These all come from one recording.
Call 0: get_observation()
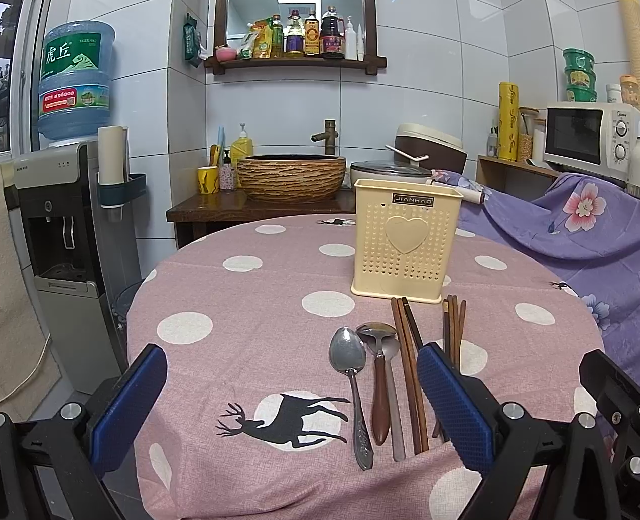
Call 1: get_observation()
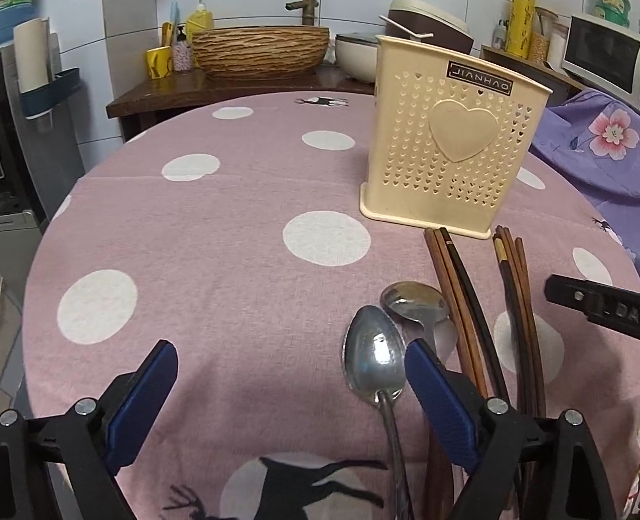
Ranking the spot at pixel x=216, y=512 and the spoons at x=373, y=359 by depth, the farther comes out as the spoons at x=373, y=359.
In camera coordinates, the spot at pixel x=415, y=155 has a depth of 9.0 in.
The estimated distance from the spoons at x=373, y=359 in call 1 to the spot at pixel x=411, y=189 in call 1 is 6.0 in.
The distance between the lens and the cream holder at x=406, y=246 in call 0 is 15.6 in.
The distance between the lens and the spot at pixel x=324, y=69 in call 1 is 32.4 in.
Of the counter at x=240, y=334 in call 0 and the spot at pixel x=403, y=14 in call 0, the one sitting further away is the spot at pixel x=403, y=14 in call 0.
